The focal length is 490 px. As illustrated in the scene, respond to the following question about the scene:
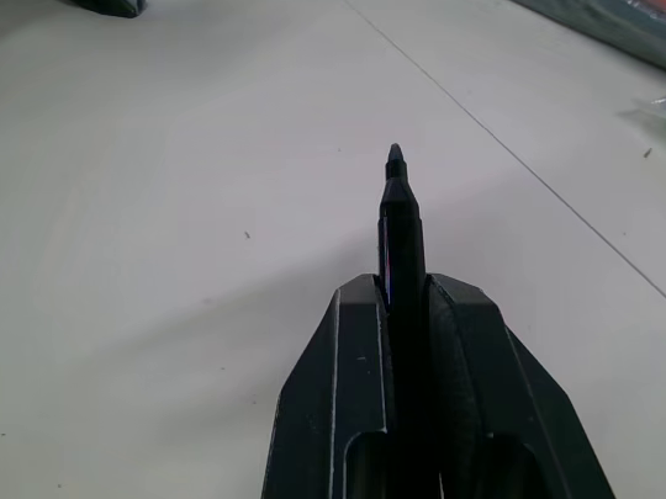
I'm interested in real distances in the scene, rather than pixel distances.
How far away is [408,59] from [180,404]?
278 mm

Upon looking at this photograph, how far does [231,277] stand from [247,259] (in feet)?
0.039

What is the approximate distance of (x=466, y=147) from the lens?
292 mm

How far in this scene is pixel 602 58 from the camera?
0.379m

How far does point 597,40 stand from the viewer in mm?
393

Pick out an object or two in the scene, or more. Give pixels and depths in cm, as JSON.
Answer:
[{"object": "marker", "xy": [401, 235], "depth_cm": 9.6}]

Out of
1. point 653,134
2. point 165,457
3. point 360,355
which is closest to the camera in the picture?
point 360,355

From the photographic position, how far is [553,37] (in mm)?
390

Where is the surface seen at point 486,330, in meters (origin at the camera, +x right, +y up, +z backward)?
(0.022, -0.012, -0.069)

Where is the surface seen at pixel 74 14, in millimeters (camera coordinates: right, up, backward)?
(-165, 150, -311)

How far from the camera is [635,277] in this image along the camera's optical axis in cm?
24.8

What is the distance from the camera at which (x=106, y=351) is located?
0.178 meters

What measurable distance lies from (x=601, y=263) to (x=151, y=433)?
0.226 meters

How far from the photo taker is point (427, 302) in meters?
0.088

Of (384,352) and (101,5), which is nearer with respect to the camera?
(384,352)

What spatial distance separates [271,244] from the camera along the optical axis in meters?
0.221

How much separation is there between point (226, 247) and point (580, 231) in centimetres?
18.7

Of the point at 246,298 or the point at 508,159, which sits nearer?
the point at 246,298
